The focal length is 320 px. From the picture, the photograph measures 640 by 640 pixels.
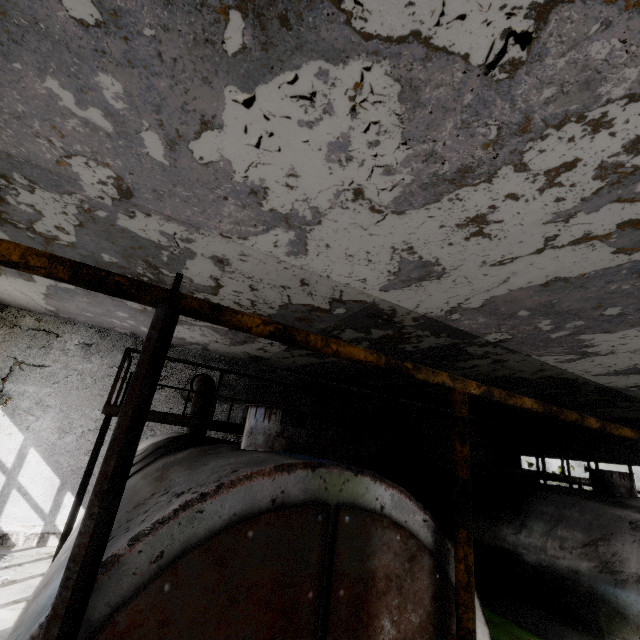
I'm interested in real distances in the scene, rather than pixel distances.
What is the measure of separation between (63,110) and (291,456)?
14.5 feet

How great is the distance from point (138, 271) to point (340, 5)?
21.0 feet

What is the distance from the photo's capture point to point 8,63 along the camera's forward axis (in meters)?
3.14

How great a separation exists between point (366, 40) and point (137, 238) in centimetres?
497

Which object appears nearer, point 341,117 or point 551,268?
point 341,117

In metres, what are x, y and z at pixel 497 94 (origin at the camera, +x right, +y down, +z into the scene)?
(1.57, -1.99, 2.82)

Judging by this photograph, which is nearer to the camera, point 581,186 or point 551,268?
point 581,186

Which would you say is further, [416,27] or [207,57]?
[207,57]

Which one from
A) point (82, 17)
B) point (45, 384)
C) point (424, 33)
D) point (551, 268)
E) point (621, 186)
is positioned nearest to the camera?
point (424, 33)

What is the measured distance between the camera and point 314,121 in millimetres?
3279

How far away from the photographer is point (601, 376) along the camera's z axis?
31.6ft

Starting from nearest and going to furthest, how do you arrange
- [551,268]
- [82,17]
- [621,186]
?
[82,17], [621,186], [551,268]

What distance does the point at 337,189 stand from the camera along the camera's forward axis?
4.09 metres

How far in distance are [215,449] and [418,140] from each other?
13.4 ft

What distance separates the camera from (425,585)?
8.18 feet

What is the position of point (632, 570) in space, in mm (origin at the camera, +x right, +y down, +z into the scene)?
(4955, 3972, 5074)

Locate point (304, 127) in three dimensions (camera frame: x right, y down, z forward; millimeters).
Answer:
(-163, -2020, 3357)

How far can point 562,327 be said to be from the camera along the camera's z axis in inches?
272

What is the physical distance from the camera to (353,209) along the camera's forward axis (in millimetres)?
4395

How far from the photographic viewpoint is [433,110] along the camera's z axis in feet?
9.91

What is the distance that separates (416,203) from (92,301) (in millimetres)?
9511

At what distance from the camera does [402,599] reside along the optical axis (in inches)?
93.4

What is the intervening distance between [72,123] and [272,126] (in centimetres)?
238
